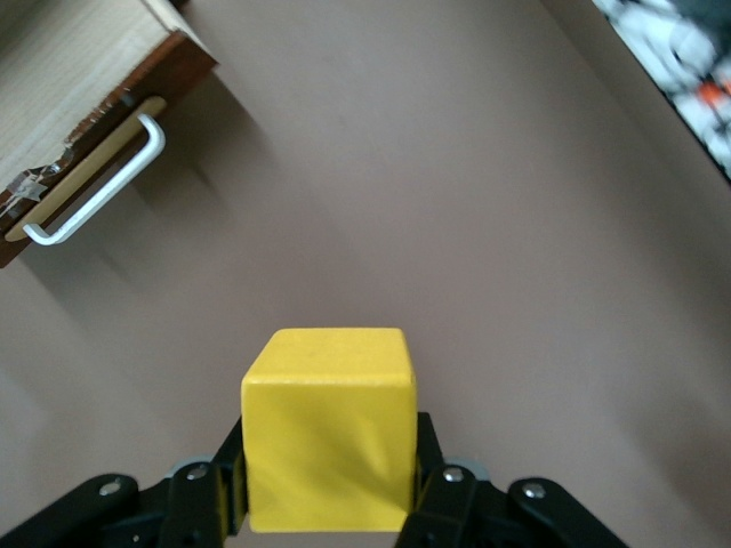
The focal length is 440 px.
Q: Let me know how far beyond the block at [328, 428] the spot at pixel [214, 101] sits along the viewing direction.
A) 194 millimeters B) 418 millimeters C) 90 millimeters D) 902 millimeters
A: B
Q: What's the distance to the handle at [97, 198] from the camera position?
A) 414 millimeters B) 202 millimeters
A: A
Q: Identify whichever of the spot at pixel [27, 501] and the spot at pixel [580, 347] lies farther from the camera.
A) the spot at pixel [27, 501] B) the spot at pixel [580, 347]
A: A
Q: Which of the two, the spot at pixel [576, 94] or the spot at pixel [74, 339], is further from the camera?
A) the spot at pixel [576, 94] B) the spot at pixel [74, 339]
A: B
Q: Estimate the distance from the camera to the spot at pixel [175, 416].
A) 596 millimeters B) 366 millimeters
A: A
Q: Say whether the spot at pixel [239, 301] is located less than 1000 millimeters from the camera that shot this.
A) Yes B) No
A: A
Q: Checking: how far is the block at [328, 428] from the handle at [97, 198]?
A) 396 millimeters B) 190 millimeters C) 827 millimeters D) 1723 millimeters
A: A
